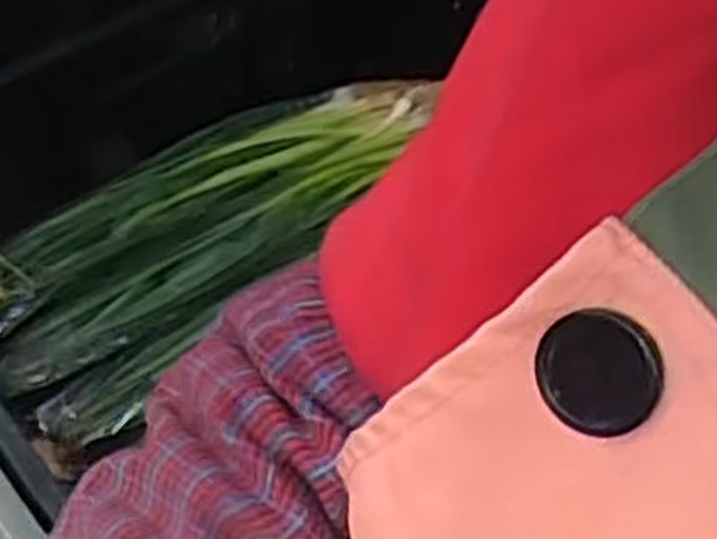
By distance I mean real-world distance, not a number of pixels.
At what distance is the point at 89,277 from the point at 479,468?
1.848 feet

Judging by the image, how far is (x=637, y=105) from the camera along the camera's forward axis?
221mm

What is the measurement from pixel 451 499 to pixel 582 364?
46 mm

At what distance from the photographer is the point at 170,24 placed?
0.896 m

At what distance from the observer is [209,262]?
2.573ft

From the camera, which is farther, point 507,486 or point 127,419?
point 127,419

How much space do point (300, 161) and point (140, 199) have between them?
147 mm

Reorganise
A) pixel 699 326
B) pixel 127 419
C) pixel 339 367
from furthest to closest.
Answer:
pixel 127 419, pixel 339 367, pixel 699 326

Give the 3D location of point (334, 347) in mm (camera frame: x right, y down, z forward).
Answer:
(-8, 25, 344)

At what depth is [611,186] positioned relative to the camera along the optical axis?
8.96 inches

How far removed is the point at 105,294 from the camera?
749 mm

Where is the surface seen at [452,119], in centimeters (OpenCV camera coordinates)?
(2.4, -3.9, 29.6)

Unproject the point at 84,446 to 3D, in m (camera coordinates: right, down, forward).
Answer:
(-0.175, 0.113, 0.673)

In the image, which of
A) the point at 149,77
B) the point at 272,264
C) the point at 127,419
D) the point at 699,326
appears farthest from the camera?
the point at 149,77

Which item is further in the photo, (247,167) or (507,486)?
(247,167)

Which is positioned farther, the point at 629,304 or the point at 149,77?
the point at 149,77

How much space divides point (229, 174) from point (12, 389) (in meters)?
0.245

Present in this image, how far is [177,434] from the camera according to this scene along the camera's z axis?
0.347 m

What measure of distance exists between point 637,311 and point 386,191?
0.142m

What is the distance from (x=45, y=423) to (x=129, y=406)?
83 mm

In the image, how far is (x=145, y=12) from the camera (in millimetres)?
873

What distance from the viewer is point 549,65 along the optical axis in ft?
0.768

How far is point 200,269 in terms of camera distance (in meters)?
0.779
